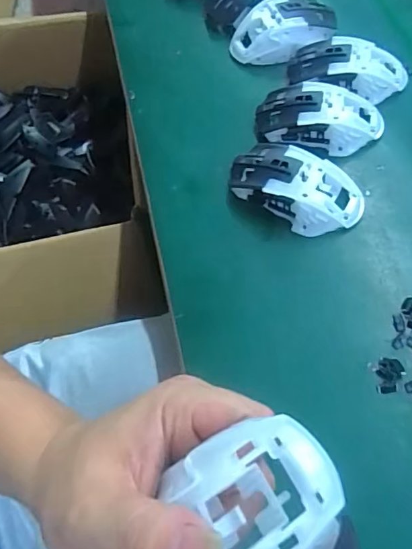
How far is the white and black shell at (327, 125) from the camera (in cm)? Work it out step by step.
Opposite edges: (258, 105), (383, 134)
True size ≈ 11.9 cm
Apparent size = sqrt((383 - 258)^2 + (134 - 105)^2) = 128 px
Focal length ≈ 490 px
Distance from the camera = focal length * true size / apparent size = 490 * 11.9 / 128 = 45.6 cm
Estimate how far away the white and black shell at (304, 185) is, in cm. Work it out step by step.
Opposite edges: (240, 154), (356, 225)
True size ≈ 11.6 cm
Apparent size = sqrt((356 - 240)^2 + (225 - 154)^2) = 136 px
Distance from the camera = focal length * true size / apparent size = 490 * 11.6 / 136 = 41.8 cm
